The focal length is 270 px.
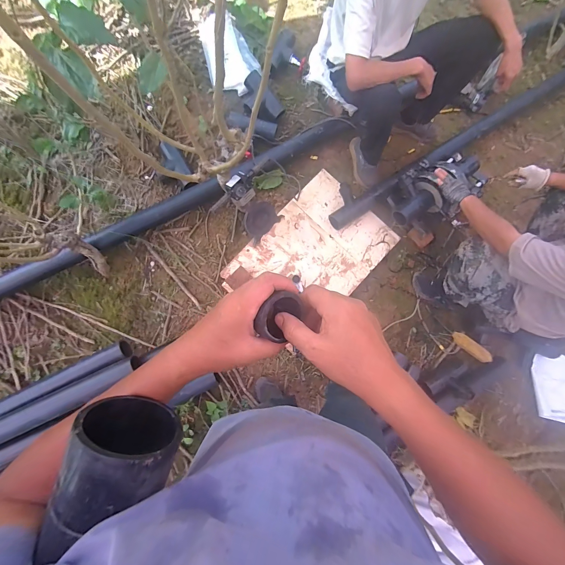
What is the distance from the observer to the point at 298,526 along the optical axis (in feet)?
0.726

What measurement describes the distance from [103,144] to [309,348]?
1.631 meters

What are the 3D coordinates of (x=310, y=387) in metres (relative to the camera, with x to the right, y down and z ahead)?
(0.136, 0.514, 1.338)

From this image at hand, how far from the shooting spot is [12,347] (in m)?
1.207

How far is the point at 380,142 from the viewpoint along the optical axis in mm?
1177

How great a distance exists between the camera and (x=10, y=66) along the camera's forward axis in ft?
4.857

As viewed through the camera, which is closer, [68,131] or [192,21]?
[68,131]

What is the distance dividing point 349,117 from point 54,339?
1.772 metres

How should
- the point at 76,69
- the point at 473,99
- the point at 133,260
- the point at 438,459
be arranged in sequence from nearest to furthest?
1. the point at 438,459
2. the point at 76,69
3. the point at 133,260
4. the point at 473,99

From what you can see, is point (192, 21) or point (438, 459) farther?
point (192, 21)

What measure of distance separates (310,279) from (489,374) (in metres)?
1.013

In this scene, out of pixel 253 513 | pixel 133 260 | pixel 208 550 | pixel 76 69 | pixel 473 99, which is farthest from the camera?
pixel 473 99

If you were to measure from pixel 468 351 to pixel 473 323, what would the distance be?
0.141 metres

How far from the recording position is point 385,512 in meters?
0.251

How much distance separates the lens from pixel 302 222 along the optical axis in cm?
139.6

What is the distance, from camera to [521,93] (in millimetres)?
1562

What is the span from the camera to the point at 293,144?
1376mm

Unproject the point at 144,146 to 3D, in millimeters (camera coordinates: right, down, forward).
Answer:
(-721, -709, 1434)

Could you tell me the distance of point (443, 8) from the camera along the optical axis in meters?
1.621

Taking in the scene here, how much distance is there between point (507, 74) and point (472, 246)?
687mm

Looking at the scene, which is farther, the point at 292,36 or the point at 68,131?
the point at 292,36

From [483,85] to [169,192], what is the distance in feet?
5.899

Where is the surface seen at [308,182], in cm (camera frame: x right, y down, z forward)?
(13.4, -51.6, 141.3)
